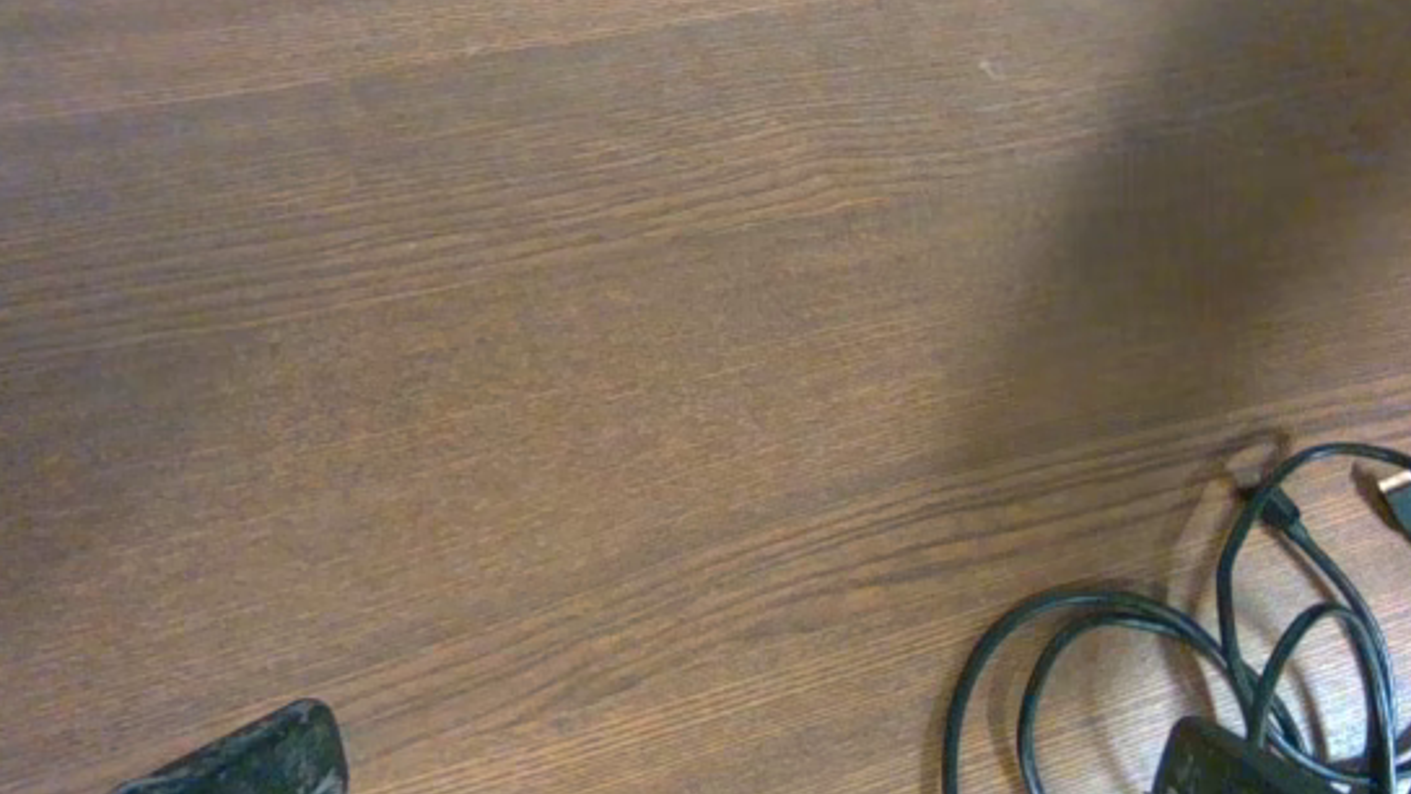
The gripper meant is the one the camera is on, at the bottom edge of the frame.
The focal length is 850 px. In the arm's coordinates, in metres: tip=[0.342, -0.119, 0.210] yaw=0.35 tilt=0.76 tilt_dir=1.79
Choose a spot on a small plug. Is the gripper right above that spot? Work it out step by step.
Small plug: at (1407, 496)
Spot straight below the gripper: (687, 726)
Gap right in the image ≈ 0.311 m
Gap up in the image ≈ 0.096 m
Image right, in the arm's axes = (cos(yaw), sin(yaw)) = (cos(0.35), sin(0.35)) = (0.939, 0.343)
Image up, in the arm's axes = (-sin(yaw), cos(yaw)) = (-0.343, 0.939)
Move = gap right × image right + gap up × image up = 0.311 × (0.939, 0.343) + 0.096 × (-0.343, 0.939) = (0.259, 0.197) m
New position = tip + move = (0.342, -0.119) + (0.259, 0.197) = (0.601, 0.078) m
Distance to move = √(0.259² + 0.197²) = 0.325 m
Lined up (within 0.02 m)? 0.325 ≥ 0.02, so no
